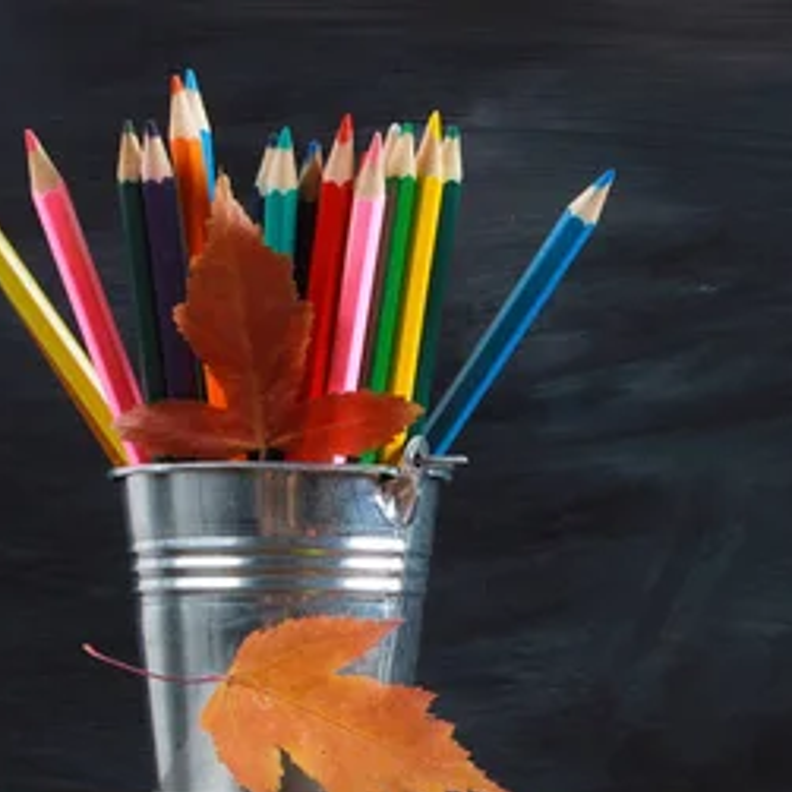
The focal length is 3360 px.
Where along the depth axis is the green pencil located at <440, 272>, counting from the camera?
81.2 cm from the camera.
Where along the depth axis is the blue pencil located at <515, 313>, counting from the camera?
82.5 cm from the camera.
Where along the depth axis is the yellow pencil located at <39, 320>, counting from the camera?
79.8 cm from the camera.
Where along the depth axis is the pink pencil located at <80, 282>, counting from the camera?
80.2 cm from the camera.
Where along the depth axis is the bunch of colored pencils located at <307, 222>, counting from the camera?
80.5 cm from the camera.
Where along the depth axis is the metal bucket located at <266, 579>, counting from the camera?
78.4 cm from the camera.
